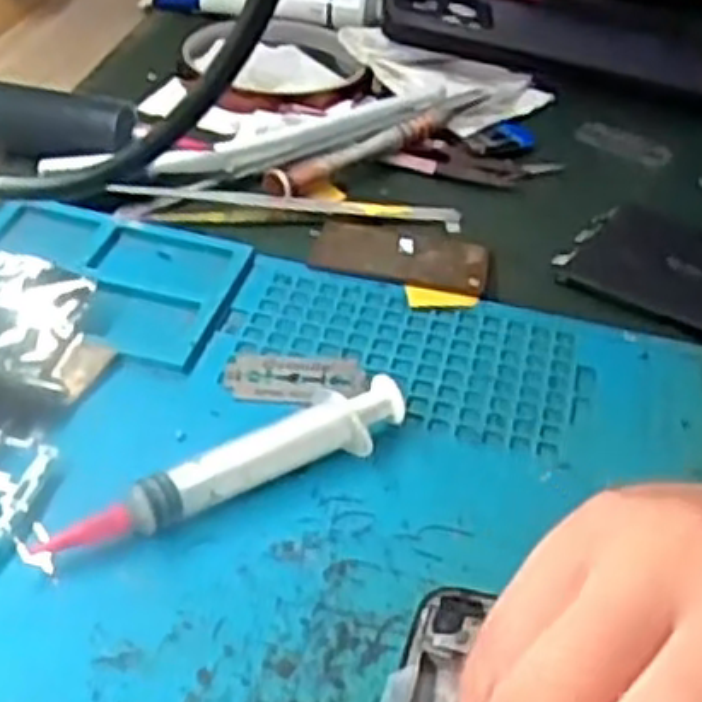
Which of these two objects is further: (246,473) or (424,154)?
(424,154)

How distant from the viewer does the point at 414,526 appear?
0.30 metres

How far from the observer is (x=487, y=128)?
471 mm

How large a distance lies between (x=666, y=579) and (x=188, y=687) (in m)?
0.12

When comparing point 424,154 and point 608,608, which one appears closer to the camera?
point 608,608

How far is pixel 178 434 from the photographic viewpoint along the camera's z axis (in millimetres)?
316

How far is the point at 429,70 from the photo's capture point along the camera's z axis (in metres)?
0.49

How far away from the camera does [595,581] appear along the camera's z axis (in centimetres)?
19.8

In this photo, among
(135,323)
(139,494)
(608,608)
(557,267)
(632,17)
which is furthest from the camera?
(632,17)

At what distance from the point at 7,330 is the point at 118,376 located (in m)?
0.04

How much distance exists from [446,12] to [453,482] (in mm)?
302

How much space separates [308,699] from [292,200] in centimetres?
20.6

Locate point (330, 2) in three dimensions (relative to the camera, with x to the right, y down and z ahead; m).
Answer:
(-0.010, -0.165, 0.537)

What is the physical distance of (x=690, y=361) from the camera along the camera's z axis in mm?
358

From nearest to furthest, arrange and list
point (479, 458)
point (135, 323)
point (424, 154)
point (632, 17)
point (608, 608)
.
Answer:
point (608, 608) → point (479, 458) → point (135, 323) → point (424, 154) → point (632, 17)

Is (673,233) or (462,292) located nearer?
(462,292)

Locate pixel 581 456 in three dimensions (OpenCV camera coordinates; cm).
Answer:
(6.5, 3.0, 32.1)

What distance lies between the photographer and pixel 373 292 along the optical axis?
375mm

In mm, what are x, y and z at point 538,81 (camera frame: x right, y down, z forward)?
(84, -120, 503)

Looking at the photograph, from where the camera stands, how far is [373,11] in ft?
1.75

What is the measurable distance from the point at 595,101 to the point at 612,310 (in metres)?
0.15

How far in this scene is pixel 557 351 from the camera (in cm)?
36.1

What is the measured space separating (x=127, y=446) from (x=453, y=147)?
207 mm
